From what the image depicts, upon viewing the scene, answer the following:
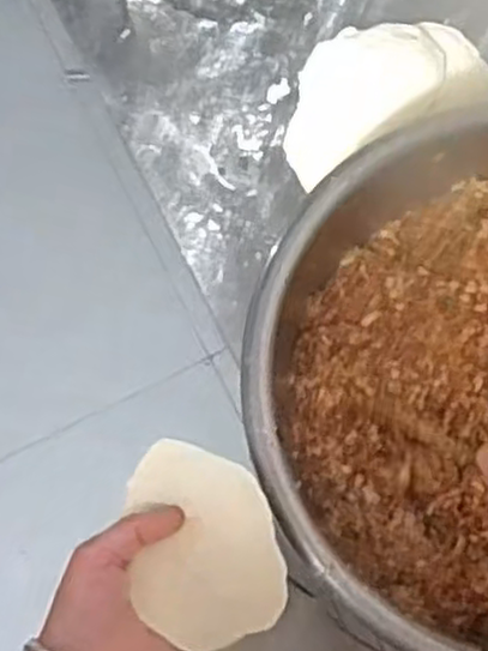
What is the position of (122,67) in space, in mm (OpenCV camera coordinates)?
(-105, -229, 784)

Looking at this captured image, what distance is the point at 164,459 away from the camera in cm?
52.7

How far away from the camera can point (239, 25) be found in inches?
30.88

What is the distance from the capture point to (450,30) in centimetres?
75.4

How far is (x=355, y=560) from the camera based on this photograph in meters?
0.571

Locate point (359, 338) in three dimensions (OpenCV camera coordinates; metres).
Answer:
(0.085, 0.010, 0.623)

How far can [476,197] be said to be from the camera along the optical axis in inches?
25.72

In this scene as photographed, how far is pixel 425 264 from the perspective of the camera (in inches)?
25.45

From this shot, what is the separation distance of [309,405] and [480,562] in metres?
0.160

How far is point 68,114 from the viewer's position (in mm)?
1600

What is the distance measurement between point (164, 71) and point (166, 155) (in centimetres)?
8.1

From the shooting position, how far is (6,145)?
5.189 ft

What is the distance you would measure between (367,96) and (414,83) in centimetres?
4.1

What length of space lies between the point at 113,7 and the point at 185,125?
0.455ft

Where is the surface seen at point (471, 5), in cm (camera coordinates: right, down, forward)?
(21.1, -29.4, 77.7)

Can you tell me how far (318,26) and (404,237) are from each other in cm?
24.1

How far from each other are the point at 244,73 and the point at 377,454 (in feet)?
1.244

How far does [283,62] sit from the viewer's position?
769 millimetres
